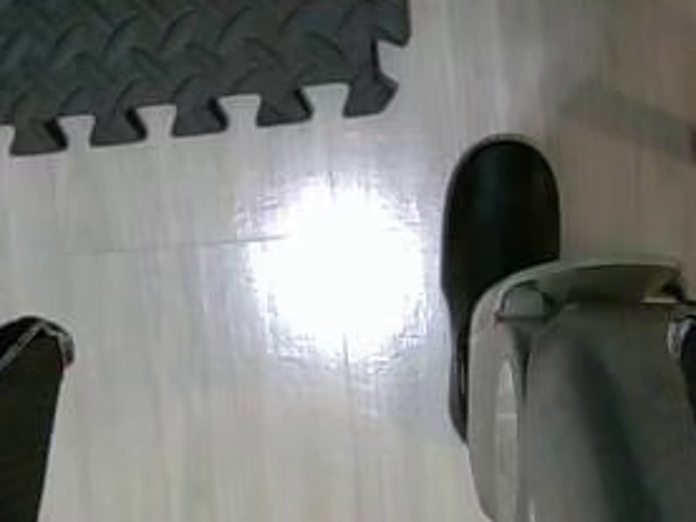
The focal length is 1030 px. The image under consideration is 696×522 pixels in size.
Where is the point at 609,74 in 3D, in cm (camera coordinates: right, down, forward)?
(15.4, -11.1, 61.5)

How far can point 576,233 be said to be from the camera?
2.072ft

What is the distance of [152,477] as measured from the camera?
68.8 cm

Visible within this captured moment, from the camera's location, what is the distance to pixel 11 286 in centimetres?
67.6

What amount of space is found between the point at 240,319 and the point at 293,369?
0.155ft

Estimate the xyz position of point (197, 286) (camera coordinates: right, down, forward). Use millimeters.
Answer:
(-98, 16, 663)

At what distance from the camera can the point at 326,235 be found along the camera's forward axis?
650 mm

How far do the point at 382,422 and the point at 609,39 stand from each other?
275mm

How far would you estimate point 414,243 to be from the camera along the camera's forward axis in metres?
0.644

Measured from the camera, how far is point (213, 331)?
668 millimetres

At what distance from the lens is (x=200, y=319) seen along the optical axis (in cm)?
66.7

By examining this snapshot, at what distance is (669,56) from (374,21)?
0.574ft

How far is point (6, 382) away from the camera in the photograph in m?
0.090

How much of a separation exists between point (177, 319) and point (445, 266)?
0.580 ft

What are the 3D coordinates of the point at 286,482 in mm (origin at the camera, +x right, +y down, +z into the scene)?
(-41, 146, 680)

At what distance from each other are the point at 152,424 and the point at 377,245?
193 mm

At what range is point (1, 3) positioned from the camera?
0.631m

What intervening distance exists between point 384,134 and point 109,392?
25.0 cm
